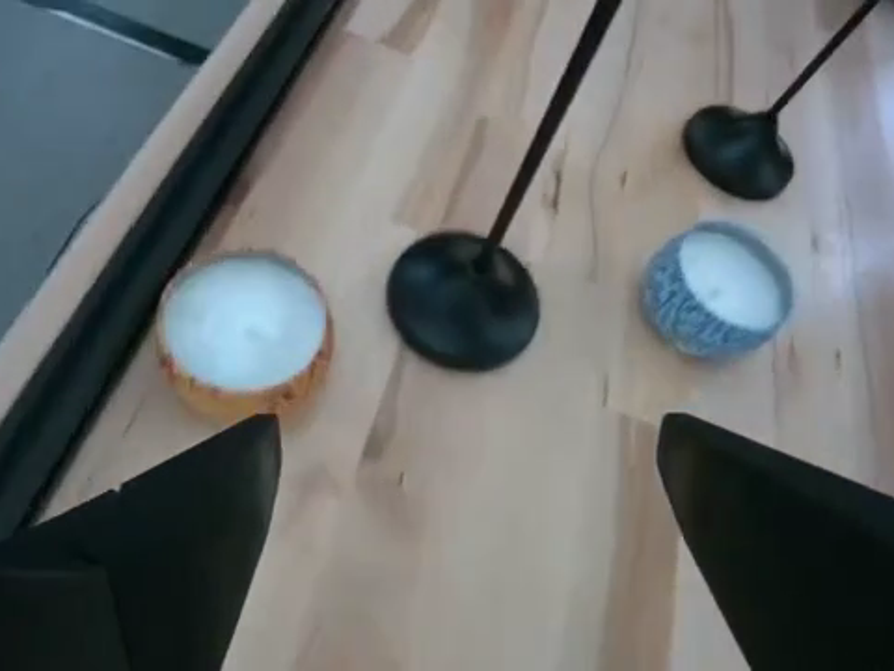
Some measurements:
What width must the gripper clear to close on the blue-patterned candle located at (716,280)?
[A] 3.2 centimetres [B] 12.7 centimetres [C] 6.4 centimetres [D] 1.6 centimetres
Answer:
[C]
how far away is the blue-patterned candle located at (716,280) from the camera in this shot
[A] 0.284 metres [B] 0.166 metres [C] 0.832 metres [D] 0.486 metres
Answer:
[A]
